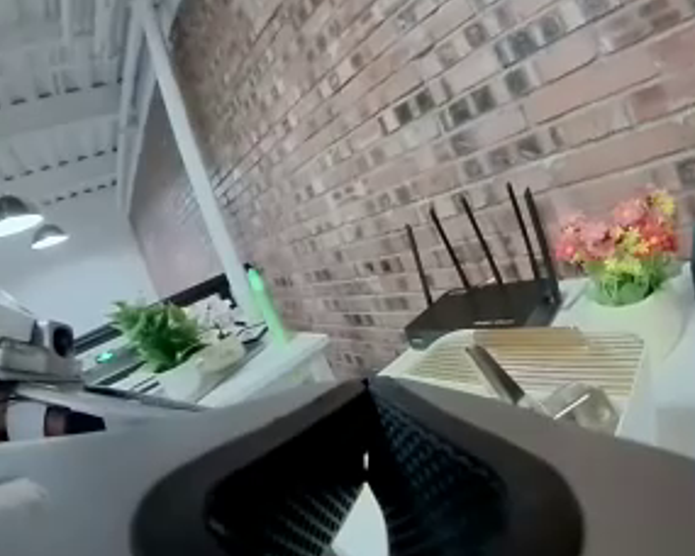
Check whether the distance from the camera to point 498,35 is below 200 mm. Format: JSON

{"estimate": false}

Estimate how far from the lens point 432,203 is. In millimeters, please. Format: JSON

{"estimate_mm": 836}

How far does the camera sit from point 515,298? In millimeters, please. Format: JSON

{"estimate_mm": 596}

Compared with point 349,318, is point 410,123 closer to the camera? Format: JSON

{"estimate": true}

Range to point 79,201? In millimeters, please. Format: JSON

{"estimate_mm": 3831}

How far back from the lens is point 345,198? In millimeters, please. Format: JSON

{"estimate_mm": 1081}

Calculate the distance from point 498,35 to point 515,298. In millimeters, please. Format: JSON

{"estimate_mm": 476}

